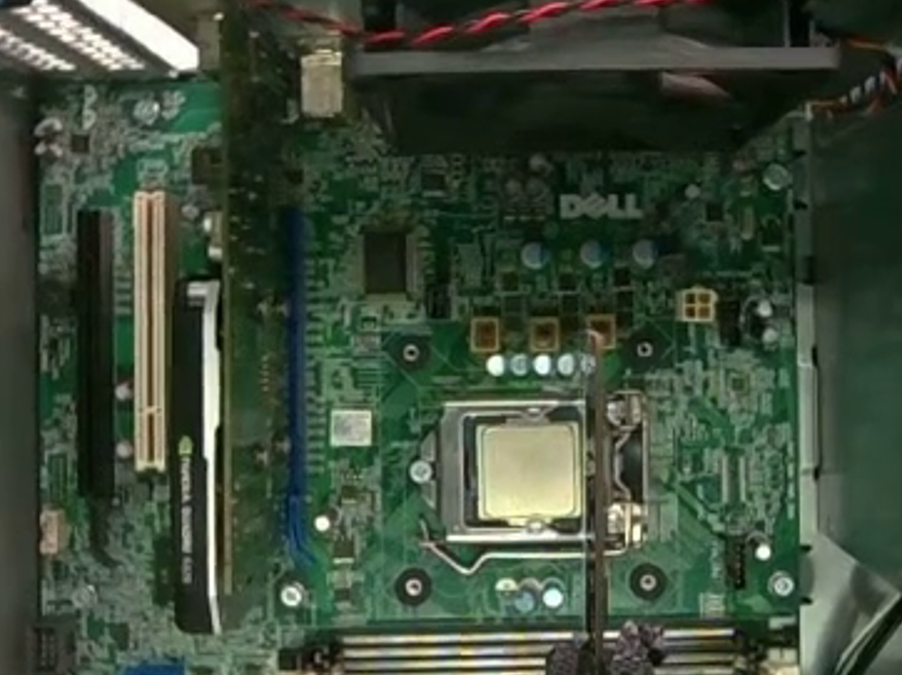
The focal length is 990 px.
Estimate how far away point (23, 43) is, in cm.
27.4
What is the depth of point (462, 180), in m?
0.320
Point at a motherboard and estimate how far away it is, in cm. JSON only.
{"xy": [332, 349], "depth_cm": 31.8}
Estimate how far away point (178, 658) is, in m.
0.314
